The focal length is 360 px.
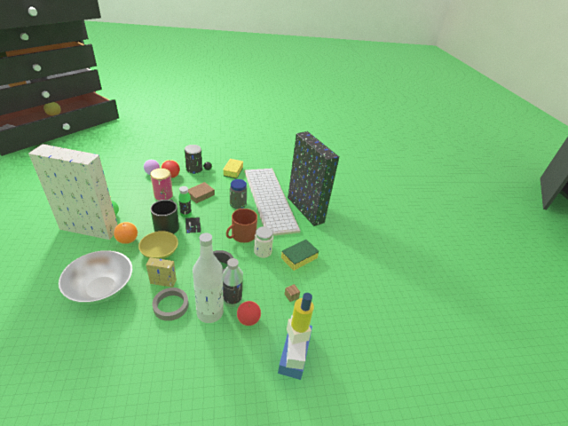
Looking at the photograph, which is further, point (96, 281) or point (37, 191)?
point (37, 191)

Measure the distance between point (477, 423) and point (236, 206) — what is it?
3.304 ft

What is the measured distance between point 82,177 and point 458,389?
1211mm

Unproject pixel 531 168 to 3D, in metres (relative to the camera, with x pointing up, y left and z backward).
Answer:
(0.244, -1.344, -1.932)

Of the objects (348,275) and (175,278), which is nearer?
(175,278)

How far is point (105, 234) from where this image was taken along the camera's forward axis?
1208mm

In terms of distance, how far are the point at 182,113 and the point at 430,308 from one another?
1637mm

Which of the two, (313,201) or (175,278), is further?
(313,201)

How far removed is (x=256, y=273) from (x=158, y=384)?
1.416 ft

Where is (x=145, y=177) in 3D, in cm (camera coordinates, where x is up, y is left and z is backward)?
(15.4, 59.2, -152.3)

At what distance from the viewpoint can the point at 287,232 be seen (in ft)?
4.35

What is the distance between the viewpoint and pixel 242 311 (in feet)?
3.23

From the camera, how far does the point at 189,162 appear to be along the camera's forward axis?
1.54 m

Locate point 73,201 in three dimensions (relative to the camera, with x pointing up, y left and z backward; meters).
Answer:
(0.036, 0.675, -1.137)

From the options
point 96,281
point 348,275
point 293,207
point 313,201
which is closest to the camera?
point 96,281

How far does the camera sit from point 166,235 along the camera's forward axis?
1232 mm

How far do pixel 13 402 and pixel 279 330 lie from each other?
642mm

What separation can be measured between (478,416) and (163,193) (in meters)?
1.23

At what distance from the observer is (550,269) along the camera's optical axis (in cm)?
132.5

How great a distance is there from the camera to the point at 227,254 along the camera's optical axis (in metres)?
1.16

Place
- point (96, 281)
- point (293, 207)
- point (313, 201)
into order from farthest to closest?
point (293, 207) → point (313, 201) → point (96, 281)

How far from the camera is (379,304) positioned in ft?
3.68

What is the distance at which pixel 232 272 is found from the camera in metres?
0.98
